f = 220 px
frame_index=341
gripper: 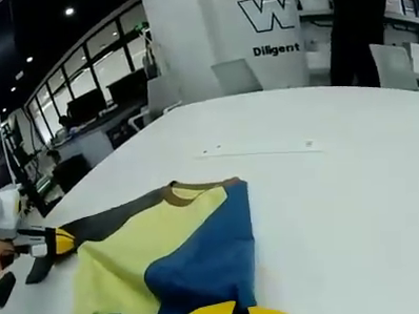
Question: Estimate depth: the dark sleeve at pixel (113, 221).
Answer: 0.362 m

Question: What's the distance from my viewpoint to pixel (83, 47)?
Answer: 3.550 m

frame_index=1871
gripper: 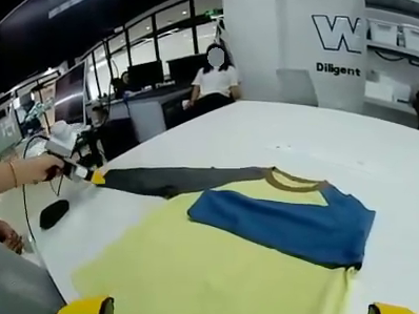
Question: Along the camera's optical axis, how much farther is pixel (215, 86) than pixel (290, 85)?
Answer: 0.405 m

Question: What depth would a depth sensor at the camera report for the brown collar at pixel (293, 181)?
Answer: 0.419 m

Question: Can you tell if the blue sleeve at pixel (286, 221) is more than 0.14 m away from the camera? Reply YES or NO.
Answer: YES

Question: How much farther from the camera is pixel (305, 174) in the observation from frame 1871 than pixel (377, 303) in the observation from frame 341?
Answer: 0.320 m

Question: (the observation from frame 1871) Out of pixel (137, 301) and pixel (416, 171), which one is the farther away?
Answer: pixel (416, 171)

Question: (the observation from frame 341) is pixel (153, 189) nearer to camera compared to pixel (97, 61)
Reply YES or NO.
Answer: YES

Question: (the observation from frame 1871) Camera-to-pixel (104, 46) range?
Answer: 4.804 m

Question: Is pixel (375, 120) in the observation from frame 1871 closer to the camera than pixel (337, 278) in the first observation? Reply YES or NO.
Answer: NO

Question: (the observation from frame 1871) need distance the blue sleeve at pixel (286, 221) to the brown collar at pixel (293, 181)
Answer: 0.126 m

